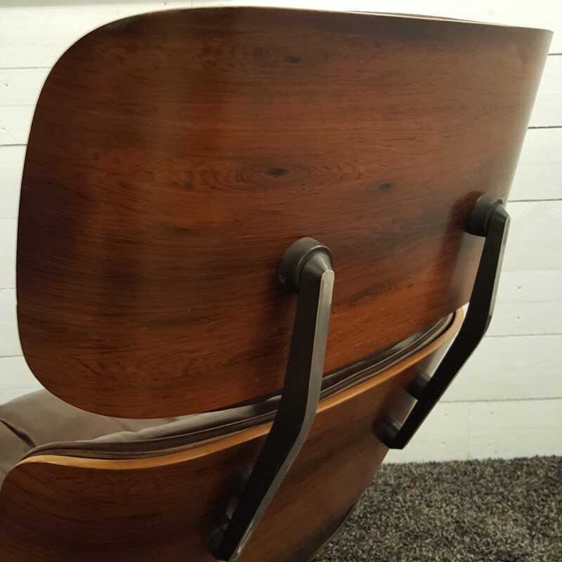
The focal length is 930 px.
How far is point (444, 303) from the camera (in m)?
1.13
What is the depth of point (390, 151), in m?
0.93
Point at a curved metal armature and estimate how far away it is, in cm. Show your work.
Pixel: (294, 395)
Edge pixels: (232, 561), (325, 249)
Apparent size = sqrt((325 - 232)^2 + (561 - 249)^2) = 326 px
Real size: about 33.0 cm
Depth = focal length * real size / apparent size = 930 * 33.0 / 326 = 94.1 cm
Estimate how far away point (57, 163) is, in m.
0.82
